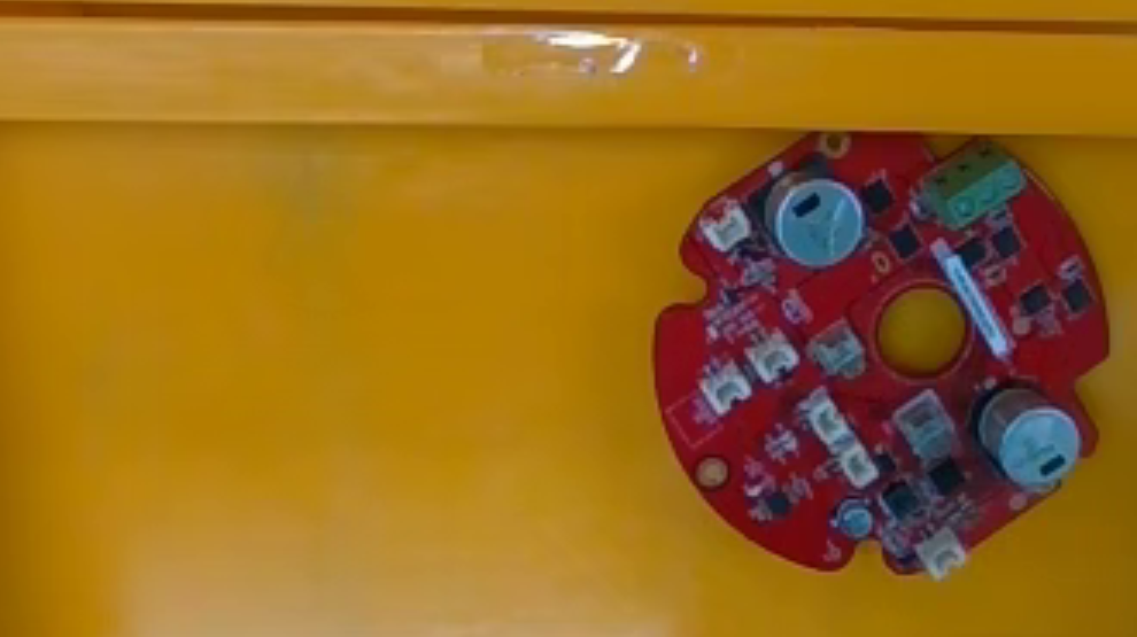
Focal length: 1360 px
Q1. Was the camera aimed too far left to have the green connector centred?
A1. Yes.

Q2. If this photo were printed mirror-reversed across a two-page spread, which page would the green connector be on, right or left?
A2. Left.

